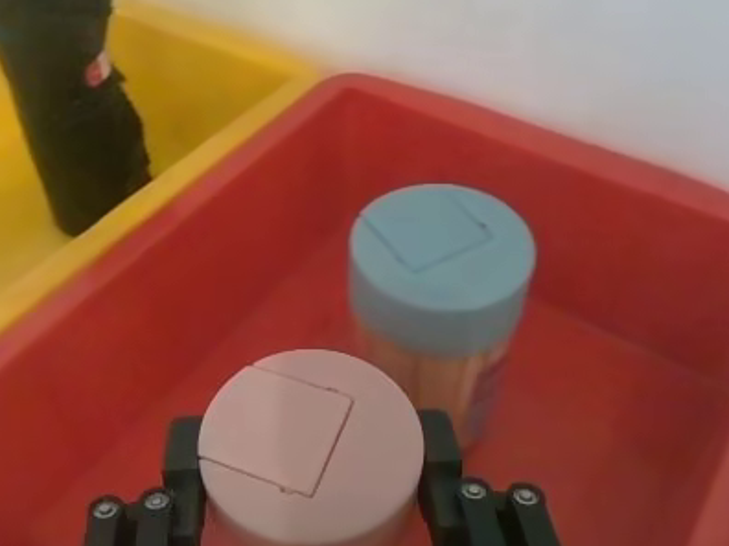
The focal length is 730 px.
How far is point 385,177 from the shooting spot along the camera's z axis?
0.957 ft

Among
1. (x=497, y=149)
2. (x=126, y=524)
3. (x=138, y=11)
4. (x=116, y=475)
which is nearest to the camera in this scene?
(x=126, y=524)

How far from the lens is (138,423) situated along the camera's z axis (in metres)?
0.244

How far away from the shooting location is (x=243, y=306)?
275 mm

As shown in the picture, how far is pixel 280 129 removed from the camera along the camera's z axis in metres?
0.258

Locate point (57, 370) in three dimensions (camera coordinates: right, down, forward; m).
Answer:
(-0.088, 0.028, 0.200)

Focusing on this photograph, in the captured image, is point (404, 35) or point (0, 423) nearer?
point (0, 423)

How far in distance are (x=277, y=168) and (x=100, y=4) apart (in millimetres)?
86

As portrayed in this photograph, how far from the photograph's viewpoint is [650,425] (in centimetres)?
25.6

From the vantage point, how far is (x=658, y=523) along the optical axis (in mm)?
232

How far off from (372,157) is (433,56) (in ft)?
0.144

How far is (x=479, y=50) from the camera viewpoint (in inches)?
10.56

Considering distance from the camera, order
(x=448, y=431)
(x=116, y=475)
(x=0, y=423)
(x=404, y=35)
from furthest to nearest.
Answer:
(x=404, y=35)
(x=116, y=475)
(x=0, y=423)
(x=448, y=431)

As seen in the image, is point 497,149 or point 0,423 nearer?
point 0,423

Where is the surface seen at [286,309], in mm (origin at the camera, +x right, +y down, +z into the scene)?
(-31, 15, 286)

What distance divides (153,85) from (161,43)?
0.022 metres

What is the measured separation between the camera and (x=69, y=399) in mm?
210

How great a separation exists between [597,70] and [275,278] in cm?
13.7

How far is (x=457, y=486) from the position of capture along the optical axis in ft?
0.509

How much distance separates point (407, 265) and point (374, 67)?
0.131 meters

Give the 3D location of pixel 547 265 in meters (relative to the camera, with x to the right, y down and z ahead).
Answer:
(0.067, -0.003, 0.278)

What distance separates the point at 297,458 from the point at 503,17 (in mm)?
175

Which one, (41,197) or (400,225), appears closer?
(400,225)
